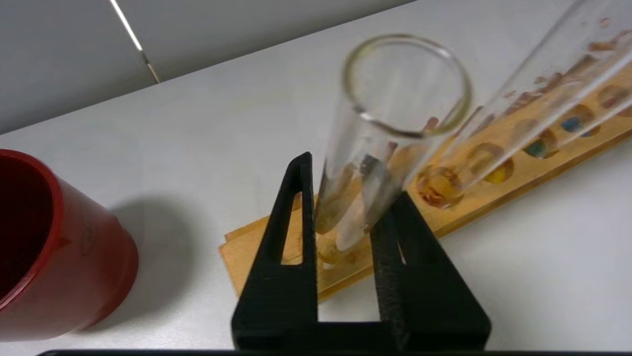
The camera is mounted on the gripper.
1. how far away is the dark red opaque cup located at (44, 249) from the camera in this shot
Looks like 13 cm.
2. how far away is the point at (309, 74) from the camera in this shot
Looks like 29 cm.
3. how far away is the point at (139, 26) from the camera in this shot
Looks like 24 cm.
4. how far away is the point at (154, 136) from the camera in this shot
Looks like 26 cm.
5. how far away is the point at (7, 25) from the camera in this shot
Looks like 20 cm.
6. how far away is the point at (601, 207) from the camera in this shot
Looks like 25 cm.
